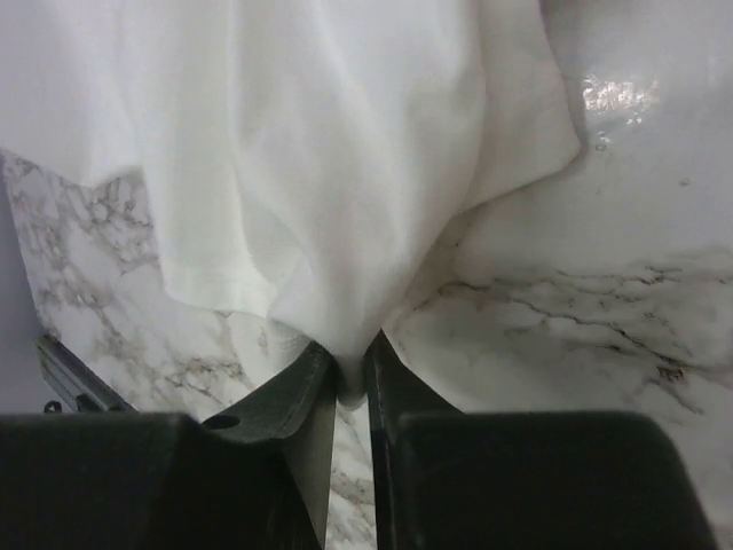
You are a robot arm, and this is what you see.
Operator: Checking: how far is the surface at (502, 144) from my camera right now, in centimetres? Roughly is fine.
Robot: 12cm from the camera.
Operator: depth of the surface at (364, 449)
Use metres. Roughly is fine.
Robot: 0.21m or so.
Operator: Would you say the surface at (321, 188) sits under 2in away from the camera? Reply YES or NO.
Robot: NO
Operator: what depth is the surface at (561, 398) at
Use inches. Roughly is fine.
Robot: It's roughly 5in from the lens.
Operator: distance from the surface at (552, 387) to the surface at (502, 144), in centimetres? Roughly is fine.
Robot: I'd say 7cm.
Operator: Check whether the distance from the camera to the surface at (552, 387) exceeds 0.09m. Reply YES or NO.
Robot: YES
